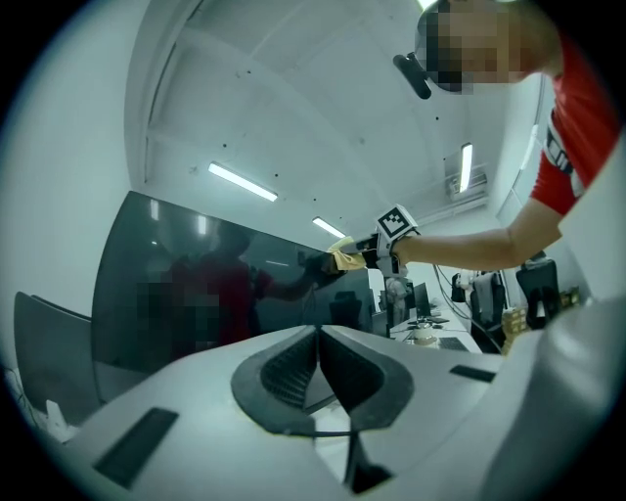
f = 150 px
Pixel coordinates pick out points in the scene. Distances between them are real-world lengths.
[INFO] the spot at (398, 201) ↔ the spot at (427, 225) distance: 108.0 cm
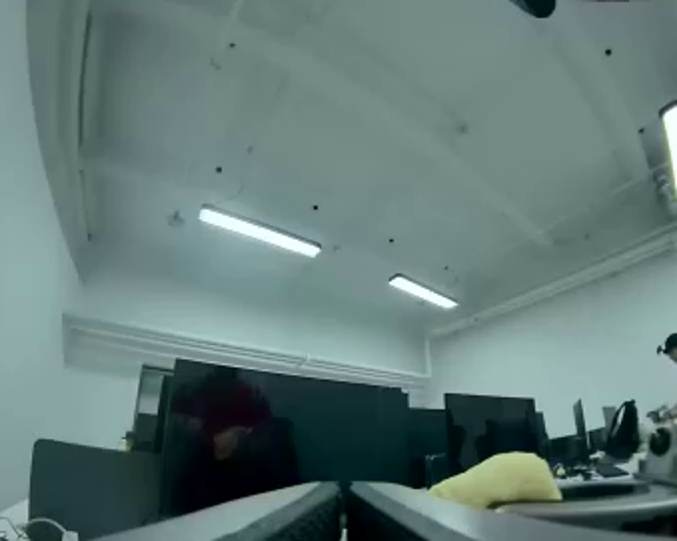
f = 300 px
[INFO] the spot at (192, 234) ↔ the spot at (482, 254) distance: 381.0 cm
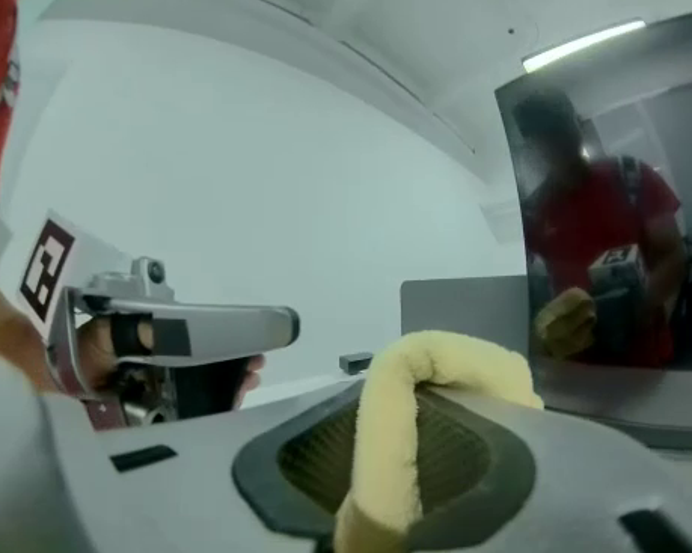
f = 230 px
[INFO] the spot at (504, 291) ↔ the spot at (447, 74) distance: 309.5 cm
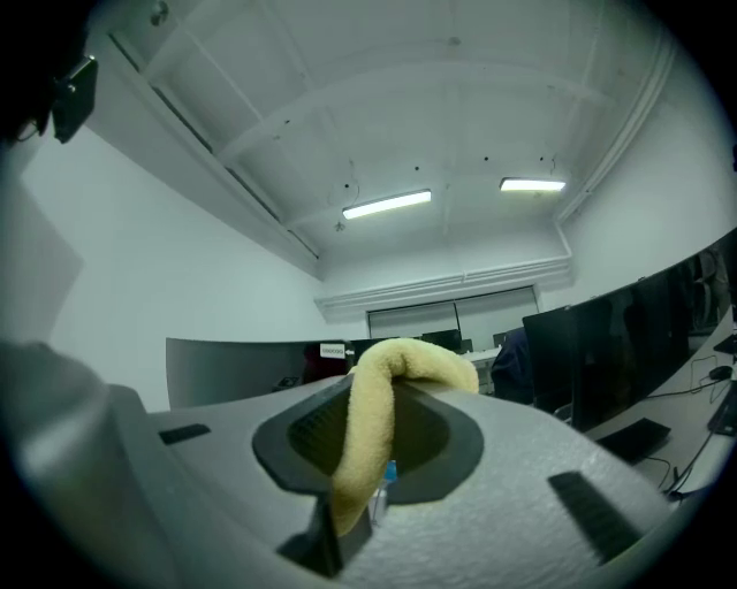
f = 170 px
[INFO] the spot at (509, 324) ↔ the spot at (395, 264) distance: 259.2 cm
